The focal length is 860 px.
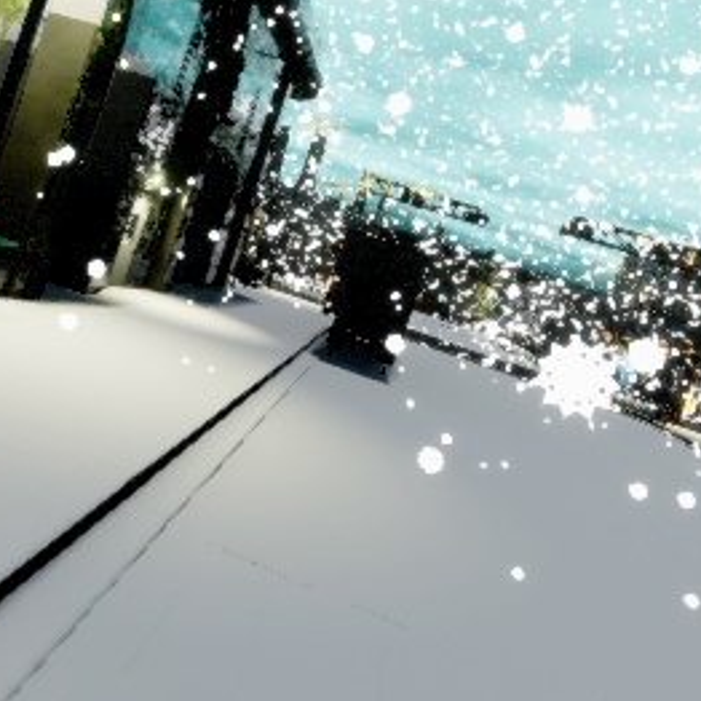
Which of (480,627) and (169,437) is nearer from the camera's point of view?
(480,627)

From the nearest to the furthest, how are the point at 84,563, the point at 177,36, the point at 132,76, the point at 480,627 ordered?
the point at 84,563 < the point at 480,627 < the point at 132,76 < the point at 177,36

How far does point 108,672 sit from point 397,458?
30.8ft

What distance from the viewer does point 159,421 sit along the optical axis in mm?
9353

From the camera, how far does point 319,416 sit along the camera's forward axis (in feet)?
50.0

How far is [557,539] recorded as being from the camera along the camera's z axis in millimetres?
12624

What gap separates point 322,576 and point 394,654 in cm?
110

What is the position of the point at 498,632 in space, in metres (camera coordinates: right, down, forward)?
(1.11, 2.25, 8.05)

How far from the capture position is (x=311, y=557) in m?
7.98

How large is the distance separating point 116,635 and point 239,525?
2.82 metres

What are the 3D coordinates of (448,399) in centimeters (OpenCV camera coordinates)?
(244, 115, 2527)

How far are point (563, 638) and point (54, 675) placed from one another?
524cm

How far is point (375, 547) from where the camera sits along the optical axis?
29.7 feet

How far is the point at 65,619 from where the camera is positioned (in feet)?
16.4

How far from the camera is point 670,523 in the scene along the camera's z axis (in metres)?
17.6

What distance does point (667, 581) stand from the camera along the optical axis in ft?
41.2

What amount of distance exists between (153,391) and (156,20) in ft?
34.6

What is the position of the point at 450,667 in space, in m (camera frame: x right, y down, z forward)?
(0.62, 2.19, 6.91)

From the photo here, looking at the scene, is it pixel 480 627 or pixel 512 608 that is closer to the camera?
pixel 480 627

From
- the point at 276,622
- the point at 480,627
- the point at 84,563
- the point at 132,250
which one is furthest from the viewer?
the point at 132,250

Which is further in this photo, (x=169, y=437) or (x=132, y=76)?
(x=132, y=76)

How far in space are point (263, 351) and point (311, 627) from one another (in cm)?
1269

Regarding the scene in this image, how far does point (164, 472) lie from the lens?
27.6 ft
